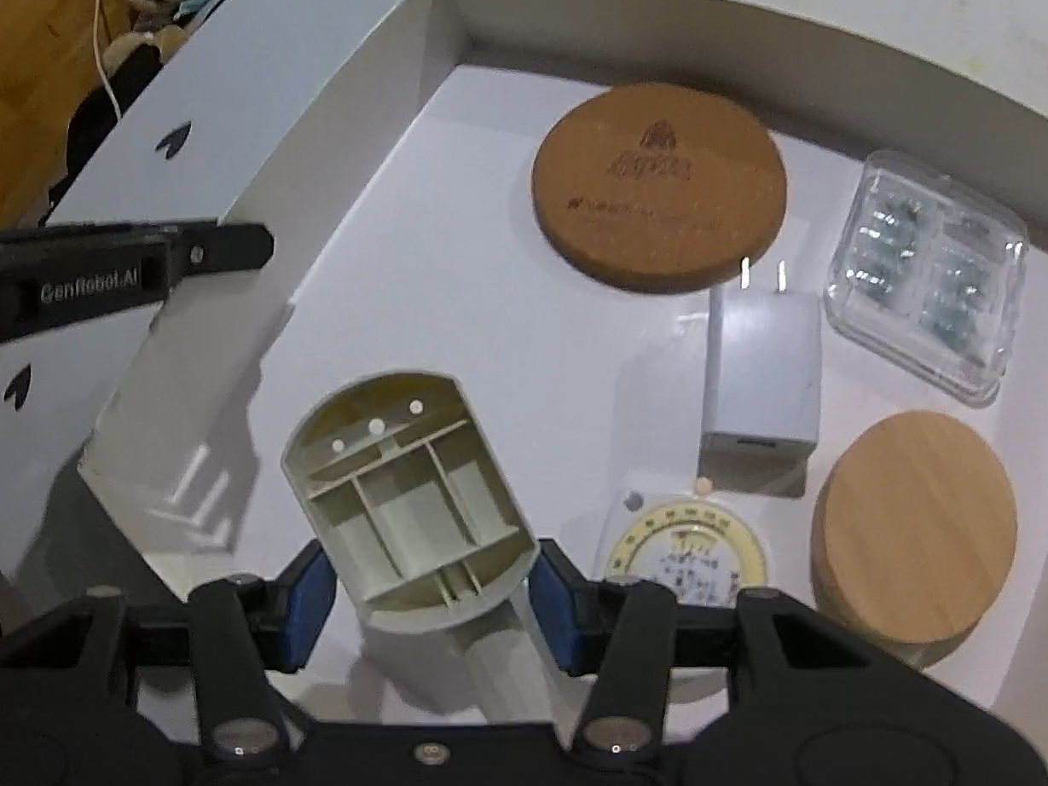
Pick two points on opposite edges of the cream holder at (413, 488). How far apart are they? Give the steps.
Real size ≈ 3.9 cm
Edge pixels: (352, 601), (520, 515)
Apparent size = √((520 − 352)² + (601 − 515)²) = 189 px
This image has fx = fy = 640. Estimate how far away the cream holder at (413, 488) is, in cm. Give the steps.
Distance from the camera = focal length × real size / apparent size = 640 × 3.9 / 189 = 13.2 cm
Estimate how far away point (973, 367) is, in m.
0.155
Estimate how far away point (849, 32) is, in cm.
16.1
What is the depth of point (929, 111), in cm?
16.1
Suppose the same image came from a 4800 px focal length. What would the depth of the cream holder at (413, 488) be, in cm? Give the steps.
Distance from the camera = focal length × real size / apparent size = 4800 × 3.9 / 189 = 99.0 cm
